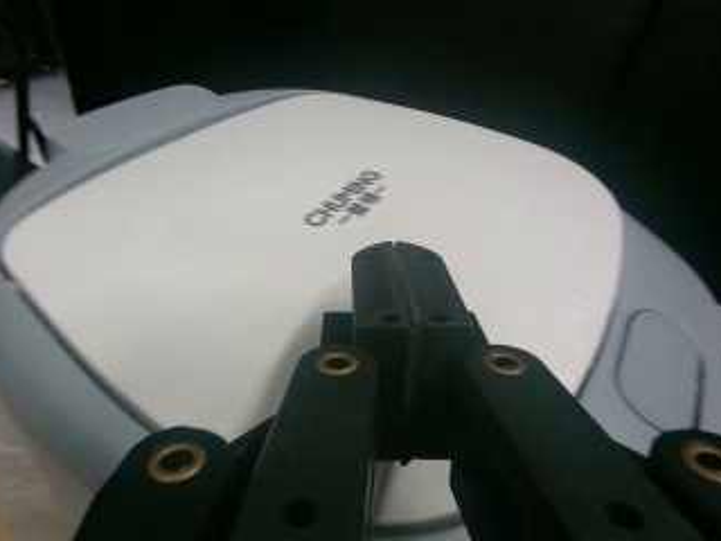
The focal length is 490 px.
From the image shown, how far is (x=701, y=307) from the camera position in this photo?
0.486 ft

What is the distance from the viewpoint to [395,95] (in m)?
1.170

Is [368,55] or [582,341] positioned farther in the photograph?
[368,55]

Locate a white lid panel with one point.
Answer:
[309, 237]

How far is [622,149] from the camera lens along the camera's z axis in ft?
3.460

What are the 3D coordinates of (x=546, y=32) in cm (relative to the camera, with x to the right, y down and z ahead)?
(37.1, -47.6, 98.5)

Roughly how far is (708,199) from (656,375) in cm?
117.1

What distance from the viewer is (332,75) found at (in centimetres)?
120.5

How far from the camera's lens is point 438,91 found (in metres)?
1.125

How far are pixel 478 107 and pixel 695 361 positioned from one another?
1.072m

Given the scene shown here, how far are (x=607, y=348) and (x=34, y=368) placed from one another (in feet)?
0.432

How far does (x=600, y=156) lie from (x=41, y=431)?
3.865ft

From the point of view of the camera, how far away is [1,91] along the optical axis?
1864 mm

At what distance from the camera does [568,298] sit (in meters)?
0.136

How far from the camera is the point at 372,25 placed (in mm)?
1101

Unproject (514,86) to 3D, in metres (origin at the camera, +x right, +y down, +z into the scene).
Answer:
(0.332, -0.396, 1.061)

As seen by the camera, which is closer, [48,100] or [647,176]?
[647,176]

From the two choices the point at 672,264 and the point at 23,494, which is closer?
the point at 23,494
